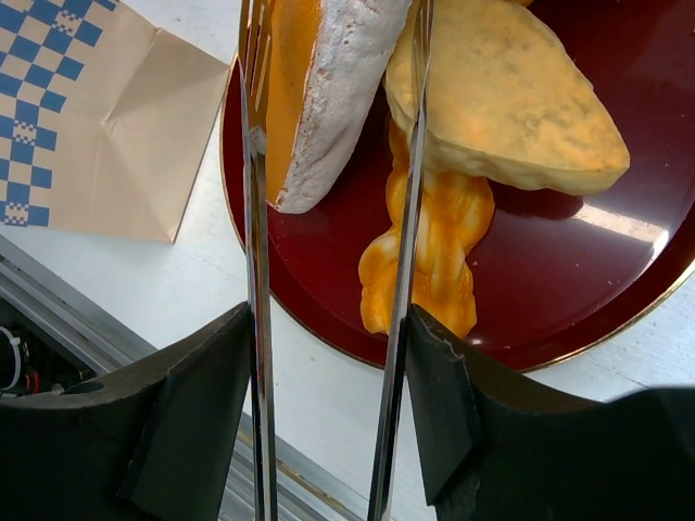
Between the long loaf seen at (326, 87) and the spot at pixel (312, 152), the one more in the foreground is the long loaf seen at (326, 87).
From the viewpoint, the braided stick seen at (434, 244) is farther than the slice seen at (500, 103) by approximately 65 mm.
Relative to the camera, the spot at pixel (674, 240) sits at a depth of 214 mm.
The range from the camera to the plate seen at (565, 281) is 238 mm.
The distance from the camera to the spot at pixel (540, 390) is 78 mm.
